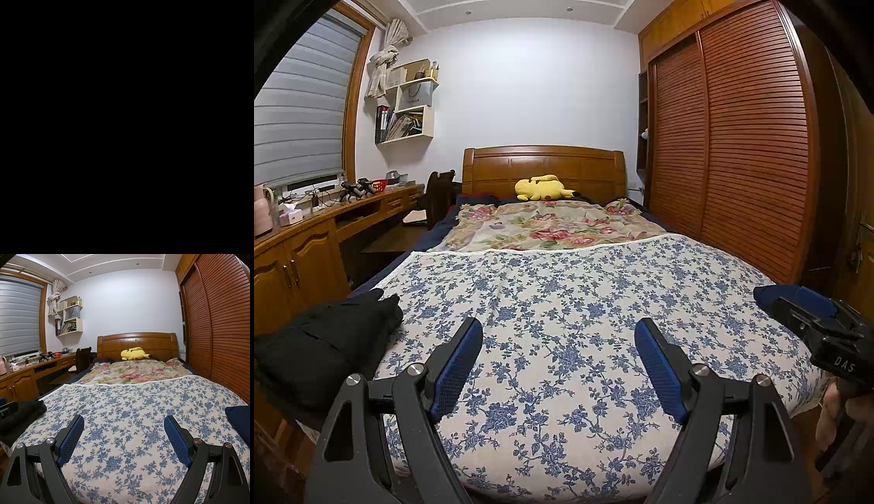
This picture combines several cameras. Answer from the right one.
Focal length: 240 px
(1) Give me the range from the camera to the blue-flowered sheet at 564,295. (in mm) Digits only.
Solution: 637
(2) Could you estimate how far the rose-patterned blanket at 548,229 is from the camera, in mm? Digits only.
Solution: 1275
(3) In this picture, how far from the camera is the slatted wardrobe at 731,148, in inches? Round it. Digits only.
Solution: 33
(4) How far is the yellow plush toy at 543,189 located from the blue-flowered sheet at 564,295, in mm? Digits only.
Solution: 1307
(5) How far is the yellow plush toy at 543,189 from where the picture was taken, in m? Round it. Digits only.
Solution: 1.77
